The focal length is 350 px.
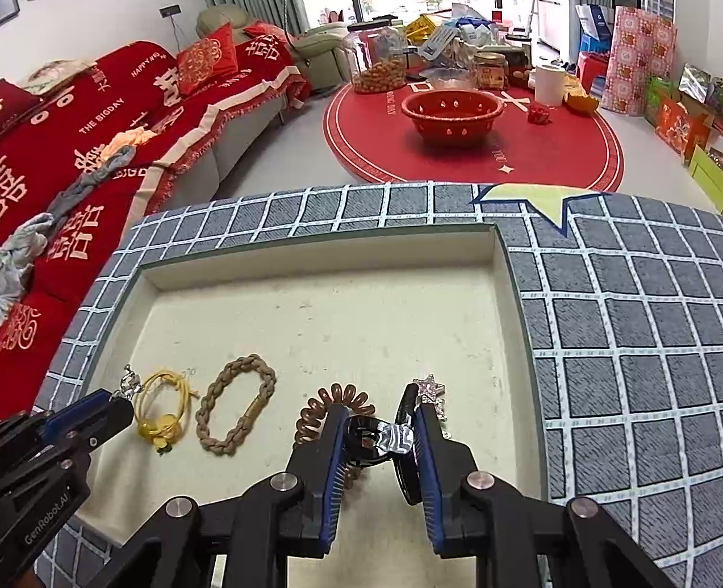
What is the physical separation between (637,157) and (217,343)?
1.916 m

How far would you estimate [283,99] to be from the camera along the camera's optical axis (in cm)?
181.7

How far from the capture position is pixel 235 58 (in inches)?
60.91

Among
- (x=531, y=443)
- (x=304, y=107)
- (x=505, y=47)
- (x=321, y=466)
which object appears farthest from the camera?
(x=304, y=107)

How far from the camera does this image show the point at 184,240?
34.4cm

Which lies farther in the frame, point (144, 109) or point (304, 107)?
point (304, 107)

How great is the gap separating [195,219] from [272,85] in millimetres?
1639

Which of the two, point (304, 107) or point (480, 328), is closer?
point (480, 328)

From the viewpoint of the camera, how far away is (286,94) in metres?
1.860

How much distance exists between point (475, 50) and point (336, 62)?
1.483 metres

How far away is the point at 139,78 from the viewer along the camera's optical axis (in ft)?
4.465

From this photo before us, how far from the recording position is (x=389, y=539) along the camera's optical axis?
0.440 ft

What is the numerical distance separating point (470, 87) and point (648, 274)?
2.484 ft

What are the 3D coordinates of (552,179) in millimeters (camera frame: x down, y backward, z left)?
(-191, -478, -300)

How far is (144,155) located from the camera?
96.6 centimetres

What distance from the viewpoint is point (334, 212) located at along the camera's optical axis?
1.015ft

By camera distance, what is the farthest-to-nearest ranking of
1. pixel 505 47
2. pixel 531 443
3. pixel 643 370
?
pixel 505 47
pixel 643 370
pixel 531 443

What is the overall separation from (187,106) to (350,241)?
1517mm

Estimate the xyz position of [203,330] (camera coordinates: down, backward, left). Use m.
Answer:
(0.025, -0.242, 0.118)

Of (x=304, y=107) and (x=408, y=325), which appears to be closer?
(x=408, y=325)

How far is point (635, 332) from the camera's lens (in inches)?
6.82

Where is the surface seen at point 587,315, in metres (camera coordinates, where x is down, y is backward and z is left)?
(0.010, -0.191, -0.145)

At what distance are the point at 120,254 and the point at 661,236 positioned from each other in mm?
577
